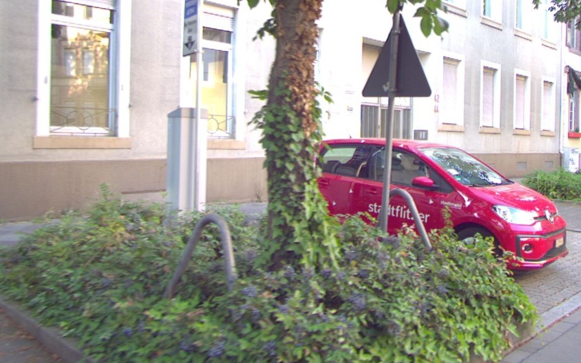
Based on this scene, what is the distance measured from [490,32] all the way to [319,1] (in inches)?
609

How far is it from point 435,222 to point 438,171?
561 mm

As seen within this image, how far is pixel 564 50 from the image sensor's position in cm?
2182

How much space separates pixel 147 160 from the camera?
9.32m

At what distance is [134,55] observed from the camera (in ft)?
29.7

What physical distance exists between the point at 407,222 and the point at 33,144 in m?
5.48

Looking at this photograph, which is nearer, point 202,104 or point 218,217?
point 218,217

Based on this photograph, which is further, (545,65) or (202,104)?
(545,65)

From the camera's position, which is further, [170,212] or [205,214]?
[170,212]

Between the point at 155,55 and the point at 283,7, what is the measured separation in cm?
623

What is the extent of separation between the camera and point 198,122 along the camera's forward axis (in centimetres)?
665

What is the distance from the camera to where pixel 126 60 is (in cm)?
900

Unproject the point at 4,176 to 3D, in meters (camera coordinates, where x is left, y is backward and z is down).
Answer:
(3.99, -7.84, -0.08)

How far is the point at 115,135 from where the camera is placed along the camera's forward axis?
9010 mm

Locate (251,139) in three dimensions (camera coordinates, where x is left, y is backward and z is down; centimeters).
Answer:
(75, -1085, -82)

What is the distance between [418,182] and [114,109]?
5.37 metres

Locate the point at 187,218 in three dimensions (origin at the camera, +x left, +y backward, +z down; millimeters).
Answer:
(1069, -5815, 363)

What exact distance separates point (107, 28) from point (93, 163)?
2151 millimetres

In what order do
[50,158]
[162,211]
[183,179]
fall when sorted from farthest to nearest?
[50,158]
[183,179]
[162,211]

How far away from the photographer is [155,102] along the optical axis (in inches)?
370

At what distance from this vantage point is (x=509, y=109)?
18.6 m

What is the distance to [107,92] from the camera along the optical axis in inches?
355

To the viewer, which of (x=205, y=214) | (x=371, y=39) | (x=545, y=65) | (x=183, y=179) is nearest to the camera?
(x=205, y=214)
